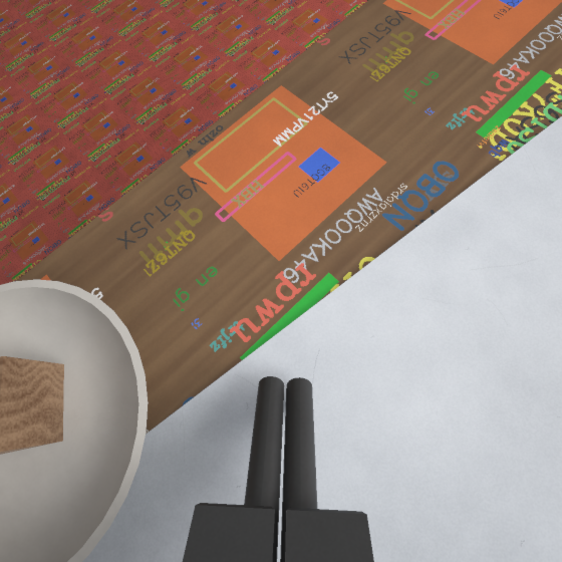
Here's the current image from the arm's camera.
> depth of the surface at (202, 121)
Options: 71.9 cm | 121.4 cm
121.4 cm
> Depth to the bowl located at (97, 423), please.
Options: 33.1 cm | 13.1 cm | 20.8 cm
13.1 cm
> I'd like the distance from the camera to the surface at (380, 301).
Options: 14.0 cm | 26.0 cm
14.0 cm
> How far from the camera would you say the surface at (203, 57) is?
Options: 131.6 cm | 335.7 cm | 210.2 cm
131.6 cm
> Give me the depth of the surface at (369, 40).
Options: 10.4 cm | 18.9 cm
18.9 cm
